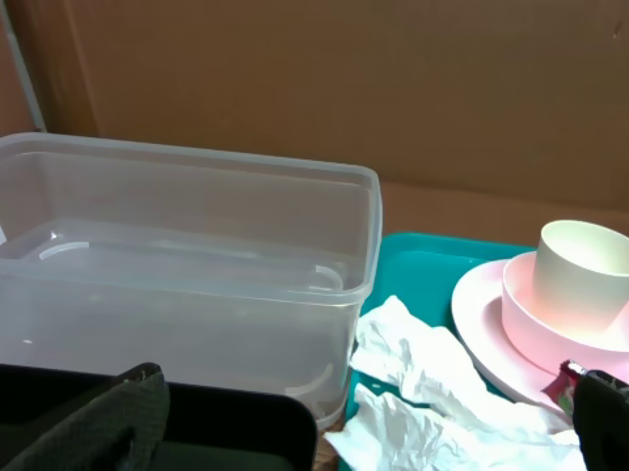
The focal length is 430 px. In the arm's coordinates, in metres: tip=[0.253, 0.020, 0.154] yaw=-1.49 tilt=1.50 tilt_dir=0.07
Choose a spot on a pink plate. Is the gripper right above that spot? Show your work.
Pink plate: pixel (478, 326)
Spot straight below the gripper: below the image
Error right in the image ≈ 0.104 m
Error up in the image ≈ 0.197 m
Image right, in the arm's axes = (cos(yaw), sin(yaw)) = (cos(-1.49), sin(-1.49)) = (0.081, -0.997)
Image up, in the arm's axes = (-sin(yaw), cos(yaw)) = (0.997, 0.081)
Move = error right · image right + error up · image up = 0.104 · (0.081, -0.997) + 0.197 · (0.997, 0.081) = (0.205, -0.088) m
New position = tip + move = (0.253, 0.020) + (0.205, -0.088) = (0.458, -0.068) m
Distance to move = √(0.205² + (-0.088)²) = 0.223 m
Lined up (within 0.02 m)? 0.223 ≥ 0.02, so no
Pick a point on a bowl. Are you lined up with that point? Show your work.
Bowl: pixel (543, 336)
Spot straight below the gripper: below the image
Error right in the image ≈ 0.133 m
Error up in the image ≈ 0.155 m
Image right, in the arm's axes = (cos(yaw), sin(yaw)) = (cos(-1.49), sin(-1.49)) = (0.081, -0.997)
Image up, in the arm's axes = (-sin(yaw), cos(yaw)) = (0.997, 0.081)
Move = error right · image right + error up · image up = 0.133 · (0.081, -0.997) + 0.155 · (0.997, 0.081) = (0.165, -0.120) m
New position = tip + move = (0.253, 0.020) + (0.165, -0.120) = (0.418, -0.100) m
Distance to move = √(0.165² + (-0.120)²) = 0.204 m
Lined up (within 0.02 m)? 0.204 ≥ 0.02, so no
